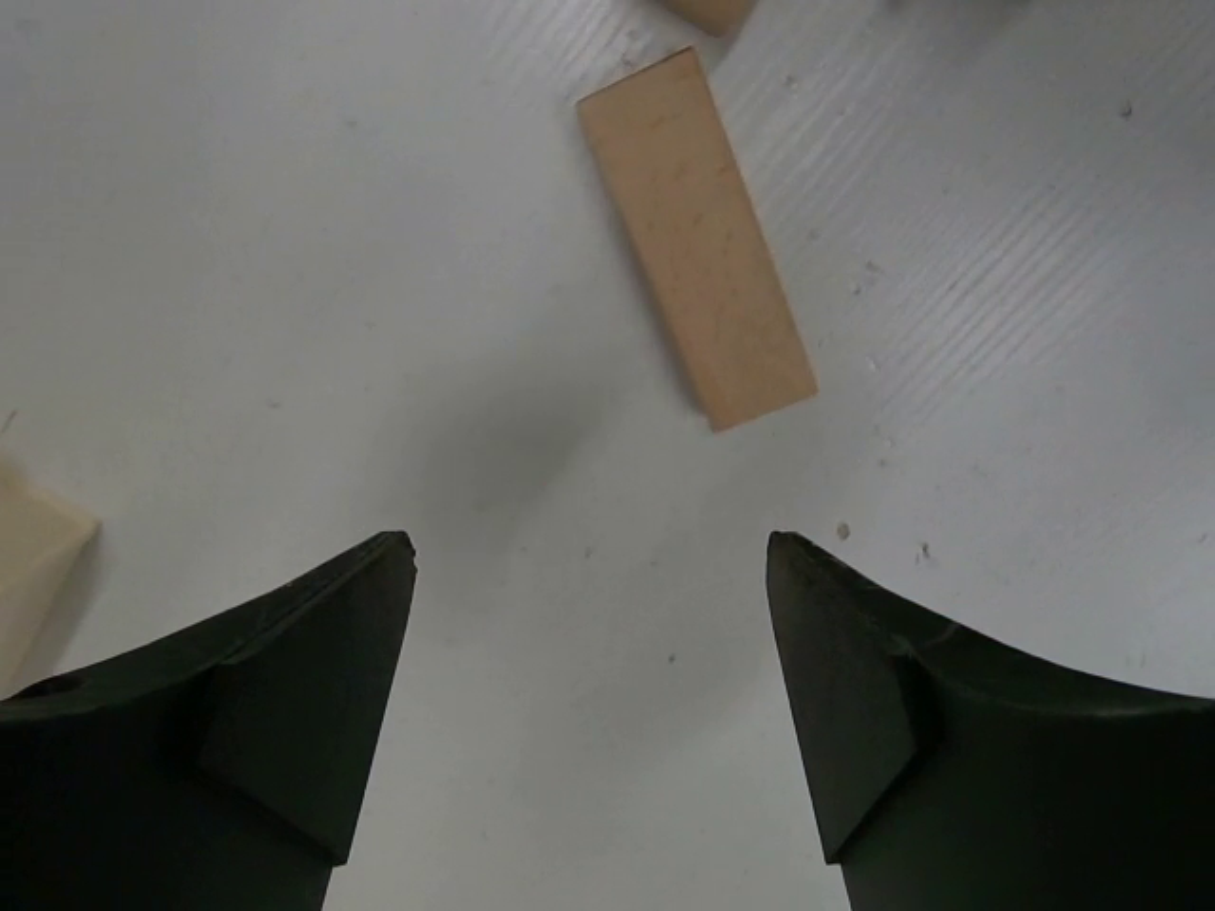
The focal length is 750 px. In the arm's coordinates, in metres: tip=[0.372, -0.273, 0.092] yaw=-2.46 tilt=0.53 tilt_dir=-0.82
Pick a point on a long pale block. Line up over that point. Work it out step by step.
Long pale block: at (655, 133)
Spot straight below the gripper: (602, 436)
Error right in the image ≈ 0.014 m
Error up in the image ≈ 0.080 m
Image right, in the arm's axes = (cos(yaw), sin(yaw)) = (cos(-2.46), sin(-2.46)) = (-0.777, -0.630)
Image up, in the arm's axes = (-sin(yaw), cos(yaw)) = (0.630, -0.777)
Move = error right * image right + error up * image up = 0.014 * (-0.777, -0.630) + 0.080 * (0.630, -0.777) = (0.040, -0.071) m
Goal = tip + move = (0.372, -0.273) + (0.040, -0.071) = (0.412, -0.344) m
Distance to move = sqrt(0.040^2 + (-0.071)^2) = 0.081 m
Lined up before the move (within 0.02 m)? 0.081 >= 0.02, so no
